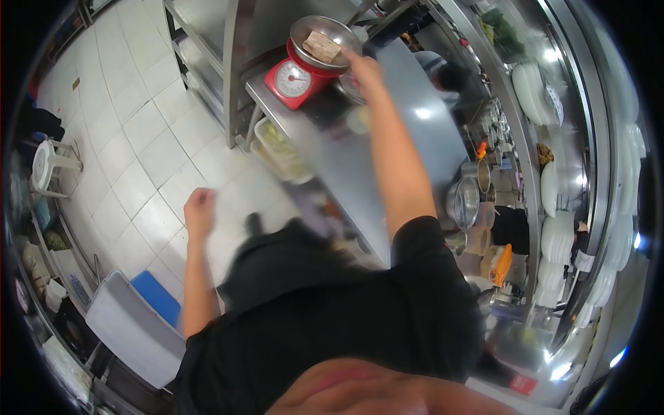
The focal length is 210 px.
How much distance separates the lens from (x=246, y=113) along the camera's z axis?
107.4 centimetres

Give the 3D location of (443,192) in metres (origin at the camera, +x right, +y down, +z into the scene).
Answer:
(0.553, -0.071, 0.938)

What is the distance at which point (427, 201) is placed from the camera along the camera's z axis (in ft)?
1.13

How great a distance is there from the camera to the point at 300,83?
0.49 metres

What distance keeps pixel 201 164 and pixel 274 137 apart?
696 millimetres

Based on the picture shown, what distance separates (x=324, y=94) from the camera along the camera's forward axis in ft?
1.95

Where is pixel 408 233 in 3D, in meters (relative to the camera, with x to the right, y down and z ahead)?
(0.114, 0.038, 0.294)

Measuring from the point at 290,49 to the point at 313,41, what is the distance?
5.9 cm

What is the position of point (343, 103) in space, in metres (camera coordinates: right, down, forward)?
(0.041, -0.329, 0.617)

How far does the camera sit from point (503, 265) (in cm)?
98.4

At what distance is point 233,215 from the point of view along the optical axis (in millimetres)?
1293

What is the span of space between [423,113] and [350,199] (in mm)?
622

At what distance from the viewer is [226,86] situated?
19.40 inches

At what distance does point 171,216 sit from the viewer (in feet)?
3.51

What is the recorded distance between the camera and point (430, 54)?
96.1cm
